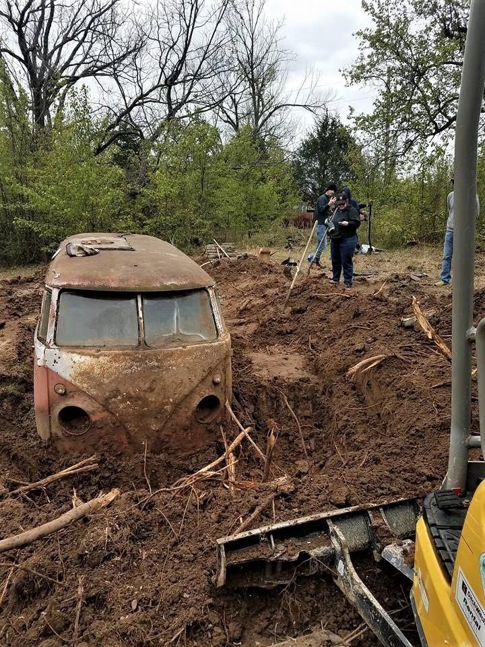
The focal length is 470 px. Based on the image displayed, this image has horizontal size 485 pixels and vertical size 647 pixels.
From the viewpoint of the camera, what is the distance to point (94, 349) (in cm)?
425

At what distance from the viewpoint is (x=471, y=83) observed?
2184 mm

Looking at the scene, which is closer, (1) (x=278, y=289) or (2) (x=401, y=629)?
(2) (x=401, y=629)

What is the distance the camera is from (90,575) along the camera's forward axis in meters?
3.03

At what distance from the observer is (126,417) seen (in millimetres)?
4184

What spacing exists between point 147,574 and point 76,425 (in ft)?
5.38

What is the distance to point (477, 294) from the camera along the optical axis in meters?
7.88

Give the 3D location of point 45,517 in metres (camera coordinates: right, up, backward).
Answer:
(-1.53, -1.51, -3.62)

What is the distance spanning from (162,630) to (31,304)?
9709mm

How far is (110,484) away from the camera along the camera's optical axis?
4082 mm

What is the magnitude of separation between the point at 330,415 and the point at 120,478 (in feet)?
8.97

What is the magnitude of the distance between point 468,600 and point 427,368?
4.14 m

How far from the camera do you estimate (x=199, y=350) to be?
4477mm

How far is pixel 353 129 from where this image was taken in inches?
664

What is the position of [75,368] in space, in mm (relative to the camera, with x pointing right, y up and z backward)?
(-1489, -398, -4137)

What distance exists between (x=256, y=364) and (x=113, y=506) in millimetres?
3670

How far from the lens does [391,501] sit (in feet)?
10.9

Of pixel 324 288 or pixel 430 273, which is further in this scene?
pixel 430 273

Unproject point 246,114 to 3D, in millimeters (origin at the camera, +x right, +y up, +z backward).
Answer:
(317, 15137, -33656)

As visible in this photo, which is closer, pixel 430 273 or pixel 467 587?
pixel 467 587

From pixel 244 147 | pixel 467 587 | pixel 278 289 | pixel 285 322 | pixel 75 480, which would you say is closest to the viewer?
pixel 467 587

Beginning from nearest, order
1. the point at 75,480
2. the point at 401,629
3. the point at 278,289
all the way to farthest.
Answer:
the point at 401,629 → the point at 75,480 → the point at 278,289

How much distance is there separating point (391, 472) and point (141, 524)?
6.80ft
